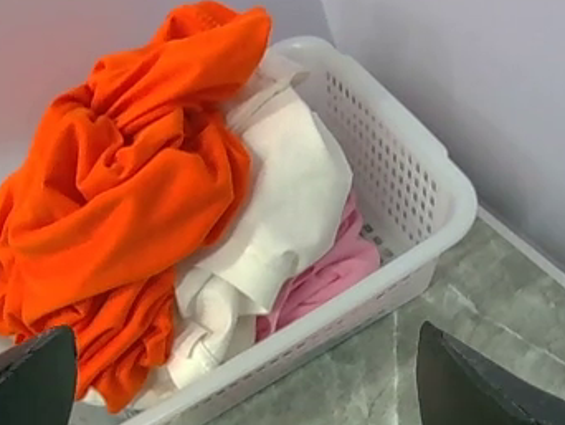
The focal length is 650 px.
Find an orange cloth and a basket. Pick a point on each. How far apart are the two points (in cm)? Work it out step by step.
Orange cloth: at (129, 182), depth ≈ 36.0 cm
Basket: at (415, 199), depth ≈ 47.7 cm
Offset across the image ≈ 18.5 cm
Depth offset = 47.7 − 36.0 = 11.7 cm
Straight-line distance = √(offset across the image² + depth offset²) = √(18.5² + 11.7²) = 21.9 cm
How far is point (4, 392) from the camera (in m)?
0.11
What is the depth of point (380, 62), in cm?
59.1
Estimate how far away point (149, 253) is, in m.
0.38
